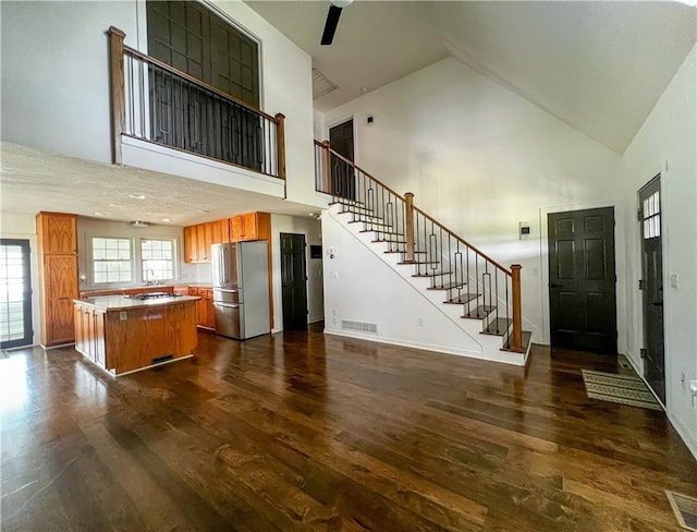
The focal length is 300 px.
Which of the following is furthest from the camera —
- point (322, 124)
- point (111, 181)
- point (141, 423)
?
point (322, 124)

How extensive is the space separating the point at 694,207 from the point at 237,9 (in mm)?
5917

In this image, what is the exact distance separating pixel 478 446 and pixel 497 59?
4.46m

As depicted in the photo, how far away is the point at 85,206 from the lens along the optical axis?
483 centimetres

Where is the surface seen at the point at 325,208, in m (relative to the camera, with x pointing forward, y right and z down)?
(5.64, -0.44, -1.08)

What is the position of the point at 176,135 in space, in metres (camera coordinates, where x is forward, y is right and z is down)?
(4.08, -2.35, -1.78)

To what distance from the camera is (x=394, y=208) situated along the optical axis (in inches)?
248

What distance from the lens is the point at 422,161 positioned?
19.4 feet

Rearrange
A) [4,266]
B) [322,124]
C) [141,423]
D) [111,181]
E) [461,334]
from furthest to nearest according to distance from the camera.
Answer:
[322,124] > [4,266] > [461,334] > [111,181] > [141,423]

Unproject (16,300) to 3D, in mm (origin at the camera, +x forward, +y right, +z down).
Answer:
(5395, -6005, 621)

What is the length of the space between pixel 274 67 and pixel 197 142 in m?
1.92

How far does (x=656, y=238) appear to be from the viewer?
2838 mm

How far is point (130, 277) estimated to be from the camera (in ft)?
22.6

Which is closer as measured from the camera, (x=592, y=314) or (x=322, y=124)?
(x=592, y=314)

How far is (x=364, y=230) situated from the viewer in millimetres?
5258

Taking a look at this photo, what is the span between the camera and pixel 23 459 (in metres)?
2.20

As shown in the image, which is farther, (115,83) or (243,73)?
(243,73)

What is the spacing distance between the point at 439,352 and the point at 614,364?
2133 millimetres

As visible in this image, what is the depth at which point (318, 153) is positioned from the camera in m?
6.02

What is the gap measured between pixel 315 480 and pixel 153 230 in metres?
7.30

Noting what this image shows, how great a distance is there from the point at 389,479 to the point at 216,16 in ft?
20.1

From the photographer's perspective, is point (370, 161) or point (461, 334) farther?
point (370, 161)

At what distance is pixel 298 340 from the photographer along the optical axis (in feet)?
17.6
